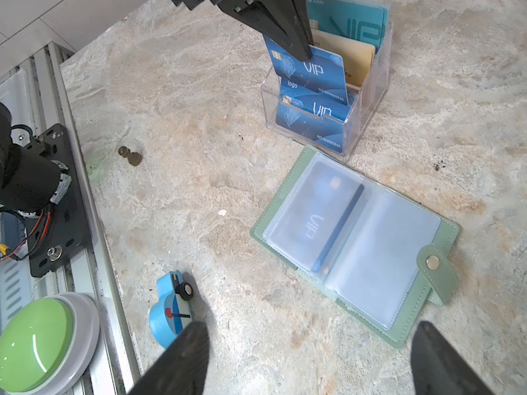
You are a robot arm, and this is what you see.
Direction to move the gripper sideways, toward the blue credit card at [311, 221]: right.
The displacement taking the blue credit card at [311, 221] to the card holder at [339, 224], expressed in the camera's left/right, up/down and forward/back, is 25 millimeters to the right, 2 millimeters down and 9 millimeters back.
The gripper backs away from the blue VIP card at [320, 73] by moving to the left.
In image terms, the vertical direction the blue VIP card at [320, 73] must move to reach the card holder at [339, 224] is down.
